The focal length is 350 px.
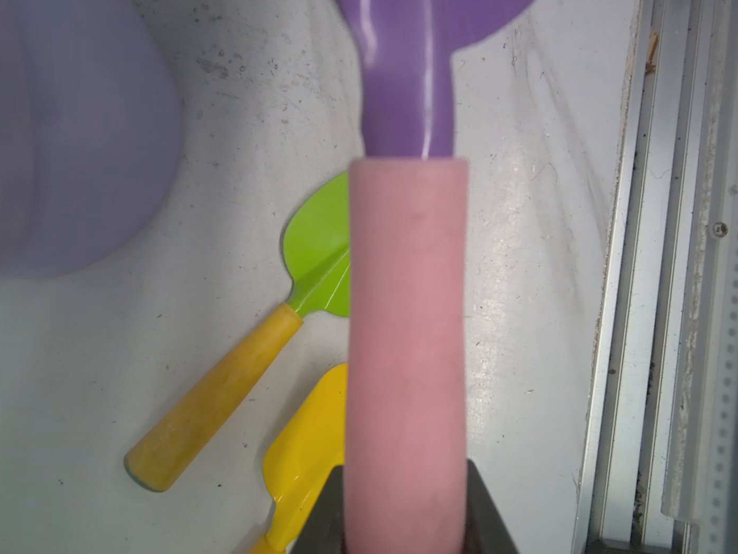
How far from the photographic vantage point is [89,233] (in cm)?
16.8

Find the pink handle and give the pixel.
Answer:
(404,342)

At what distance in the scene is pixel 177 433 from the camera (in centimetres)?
18.6

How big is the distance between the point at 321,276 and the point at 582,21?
0.247m

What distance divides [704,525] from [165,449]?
34.1 centimetres

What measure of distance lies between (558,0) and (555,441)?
0.921 ft

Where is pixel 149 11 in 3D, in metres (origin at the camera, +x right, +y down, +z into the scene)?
(-0.130, -0.148, 0.214)

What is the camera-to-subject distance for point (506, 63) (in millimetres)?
234

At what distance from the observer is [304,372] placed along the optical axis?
8.32 inches

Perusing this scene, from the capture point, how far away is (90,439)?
0.651ft

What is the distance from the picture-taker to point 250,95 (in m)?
0.217

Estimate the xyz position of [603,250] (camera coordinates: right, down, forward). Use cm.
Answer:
(16.0, -1.7, 23.4)

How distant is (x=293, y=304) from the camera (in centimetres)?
21.0

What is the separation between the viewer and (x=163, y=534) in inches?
7.82

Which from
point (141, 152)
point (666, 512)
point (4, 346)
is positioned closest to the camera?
point (141, 152)

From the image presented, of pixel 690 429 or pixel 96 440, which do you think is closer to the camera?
pixel 96 440

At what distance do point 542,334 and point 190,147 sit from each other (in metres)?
0.243

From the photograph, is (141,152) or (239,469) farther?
(239,469)
